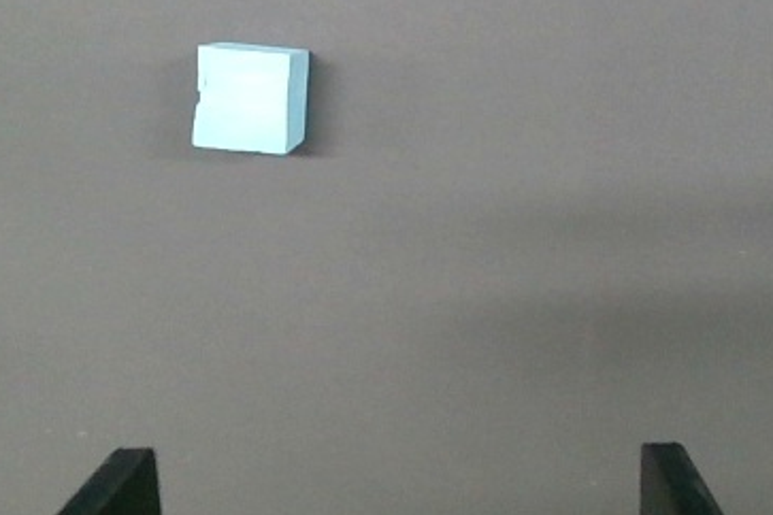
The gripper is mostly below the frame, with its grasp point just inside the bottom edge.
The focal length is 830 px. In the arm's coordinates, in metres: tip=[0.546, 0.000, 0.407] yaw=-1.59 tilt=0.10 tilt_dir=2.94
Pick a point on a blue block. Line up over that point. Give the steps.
Blue block: at (252, 84)
Going straight down, the gripper lands at: (451, 166)
Error right in the image ≈ -0.118 m
Error up in the image ≈ 0.063 m
Image right, in the arm's axes = (cos(yaw), sin(yaw)) = (cos(-1.59), sin(-1.59)) = (-0.019, -1.000)
Image up, in the arm's axes = (-sin(yaw), cos(yaw)) = (1.000, -0.019)
Move = error right · image right + error up · image up = -0.118 · (-0.019, -1.000) + 0.063 · (1.000, -0.019) = (0.065, 0.117) m
New position = tip + move = (0.546, 0.000) + (0.065, 0.117) = (0.611, 0.117) m
Distance to move = √(0.065² + 0.117²) = 0.134 m
Already lined up (within 0.02 m)? 0.134 ≥ 0.02, so no
